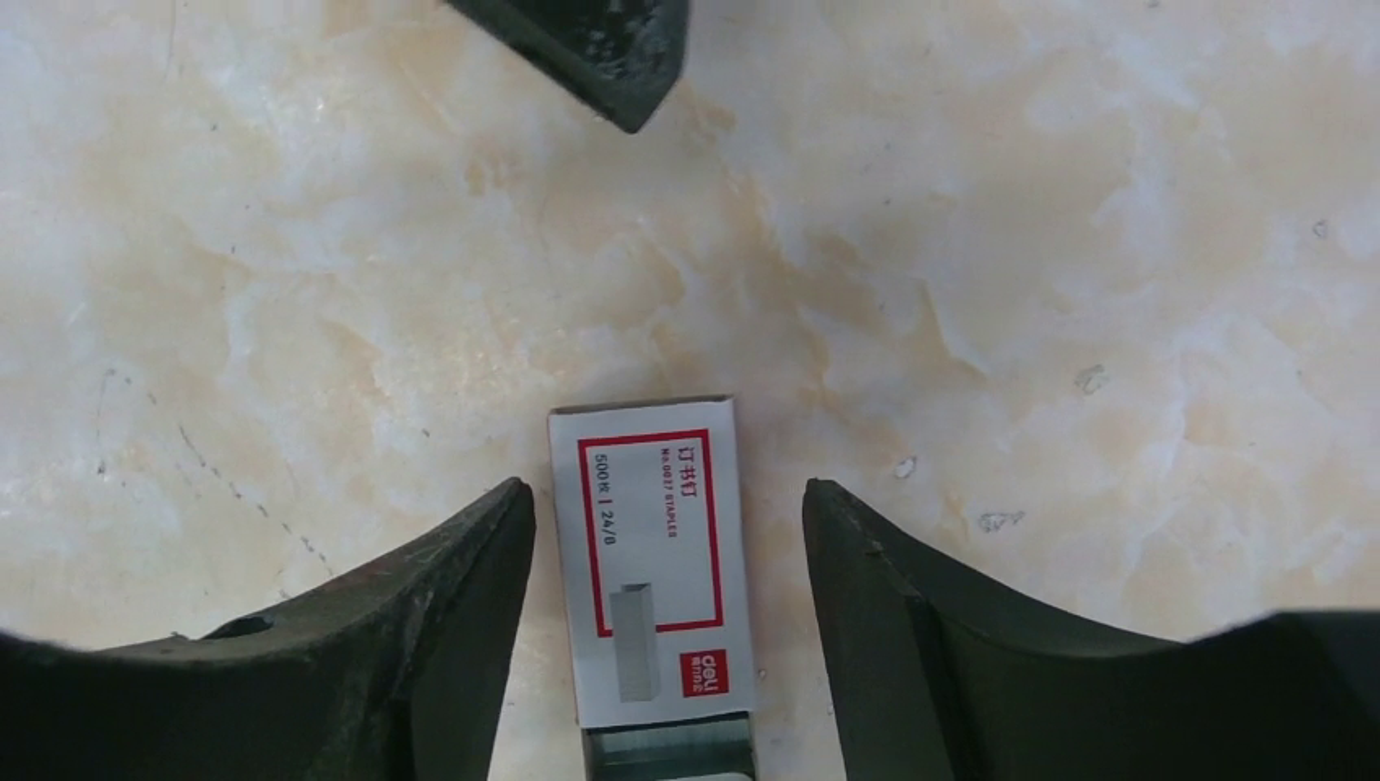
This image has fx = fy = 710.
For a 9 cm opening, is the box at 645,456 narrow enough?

Yes

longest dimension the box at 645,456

Approx. 6.9 cm

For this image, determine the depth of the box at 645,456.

Approx. 14.5 cm

